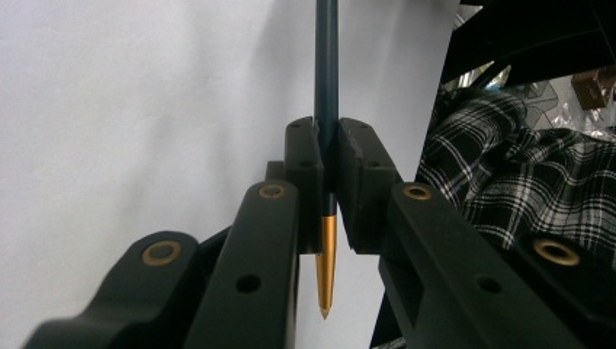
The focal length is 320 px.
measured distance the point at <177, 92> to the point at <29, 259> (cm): 7.8
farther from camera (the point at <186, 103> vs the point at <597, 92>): point at <597, 92>
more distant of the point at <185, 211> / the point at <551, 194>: point at <551, 194>
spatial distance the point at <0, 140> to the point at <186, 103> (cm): 6.0
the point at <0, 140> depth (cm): 10.1
